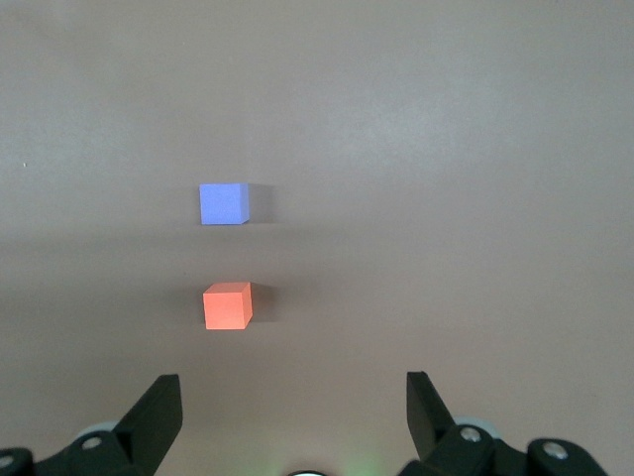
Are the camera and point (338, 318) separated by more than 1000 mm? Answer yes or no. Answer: no
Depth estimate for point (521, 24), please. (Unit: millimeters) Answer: 564 mm from the camera.
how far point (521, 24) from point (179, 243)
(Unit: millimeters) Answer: Looks like 633 mm.
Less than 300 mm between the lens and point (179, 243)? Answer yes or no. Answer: no
